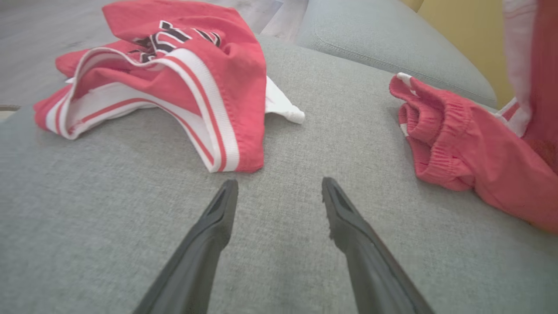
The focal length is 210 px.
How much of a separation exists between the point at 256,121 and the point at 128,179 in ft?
0.31

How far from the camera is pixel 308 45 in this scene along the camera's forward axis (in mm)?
532

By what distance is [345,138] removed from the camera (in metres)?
0.20

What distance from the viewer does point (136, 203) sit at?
12.9 cm

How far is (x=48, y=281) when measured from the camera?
0.330ft

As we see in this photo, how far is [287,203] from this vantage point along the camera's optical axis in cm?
14.5

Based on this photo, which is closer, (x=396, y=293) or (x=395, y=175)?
(x=396, y=293)

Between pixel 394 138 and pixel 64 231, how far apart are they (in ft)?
0.86

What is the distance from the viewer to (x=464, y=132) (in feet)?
0.51

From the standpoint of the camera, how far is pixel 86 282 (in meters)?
0.10

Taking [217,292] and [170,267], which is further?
[217,292]

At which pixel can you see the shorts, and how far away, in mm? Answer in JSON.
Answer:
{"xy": [462, 144], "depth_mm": 158}

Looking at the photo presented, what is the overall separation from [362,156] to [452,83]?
1.707ft

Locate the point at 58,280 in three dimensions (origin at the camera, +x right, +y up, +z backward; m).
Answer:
(-0.113, -0.058, -0.102)

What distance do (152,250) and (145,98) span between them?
0.12 m

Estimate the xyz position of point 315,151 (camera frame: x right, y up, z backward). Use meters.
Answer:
(0.030, 0.013, -0.178)

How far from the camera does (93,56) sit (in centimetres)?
14.1

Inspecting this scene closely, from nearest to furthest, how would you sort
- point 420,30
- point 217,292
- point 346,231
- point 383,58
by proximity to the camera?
point 346,231 < point 217,292 < point 383,58 < point 420,30
